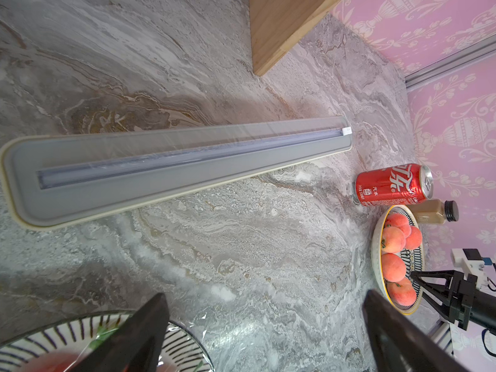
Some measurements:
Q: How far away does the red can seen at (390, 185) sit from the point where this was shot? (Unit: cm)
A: 36.0cm
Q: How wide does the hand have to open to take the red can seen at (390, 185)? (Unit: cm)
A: 6.1cm
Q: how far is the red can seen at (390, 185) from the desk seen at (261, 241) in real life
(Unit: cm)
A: 24.6cm
